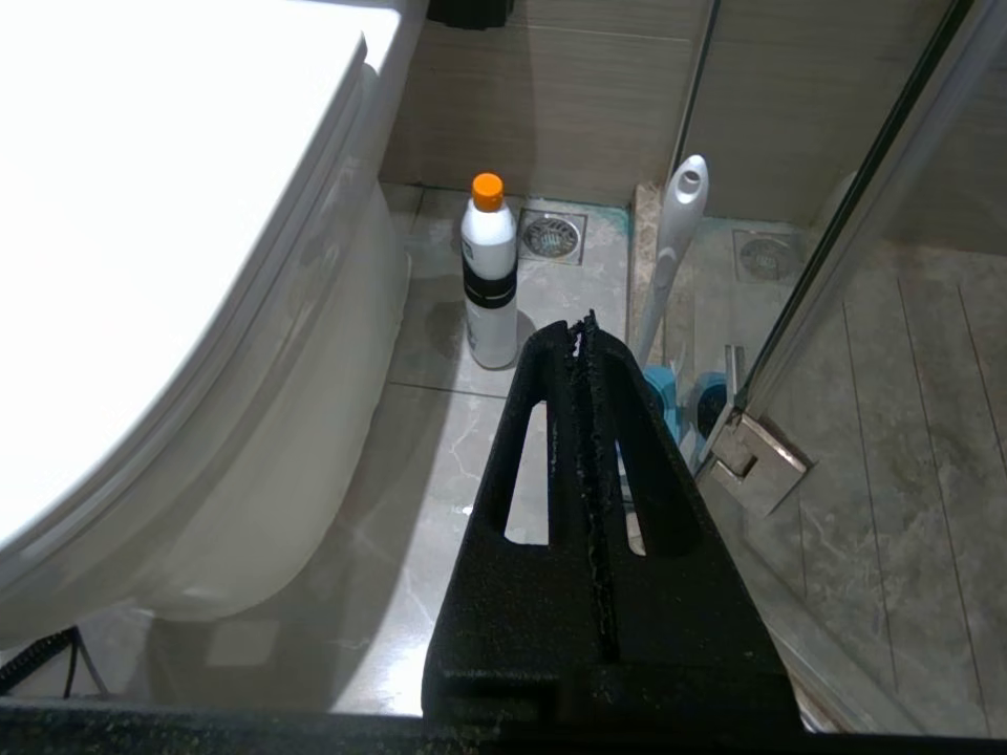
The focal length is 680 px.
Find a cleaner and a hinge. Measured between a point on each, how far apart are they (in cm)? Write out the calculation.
Cleaner: pixel (491, 275), depth ≈ 75.1 cm
Hinge: pixel (756, 452), depth ≈ 47.2 cm
Gap in the image plane ≈ 25.3 cm
Depth gap = 75.1 − 47.2 = 27.9 cm
Total distance = √(gap in the image plane² + depth gap²) = √(25.3² + 27.9²) = 37.7 cm
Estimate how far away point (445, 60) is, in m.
0.896
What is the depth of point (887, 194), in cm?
30.5
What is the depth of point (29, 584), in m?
0.350
